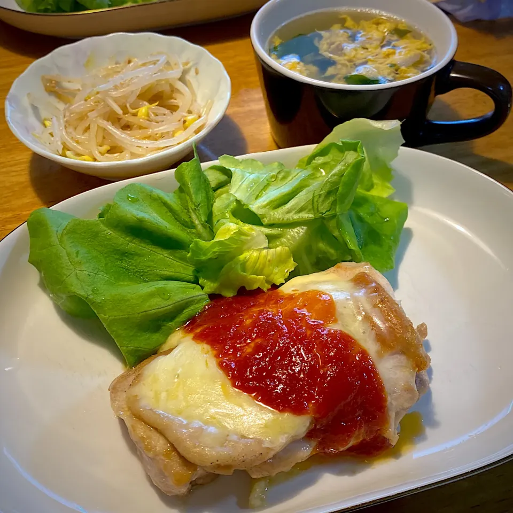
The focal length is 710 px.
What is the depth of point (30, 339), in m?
0.307
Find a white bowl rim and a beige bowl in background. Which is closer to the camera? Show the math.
White bowl rim: at (129, 161), depth ≈ 35.5 cm
Beige bowl in background: at (100, 56), depth ≈ 43.2 cm
Comparison: 35.5 < 43.2
Closer: white bowl rim
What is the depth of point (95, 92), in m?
0.410
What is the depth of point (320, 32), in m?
0.407
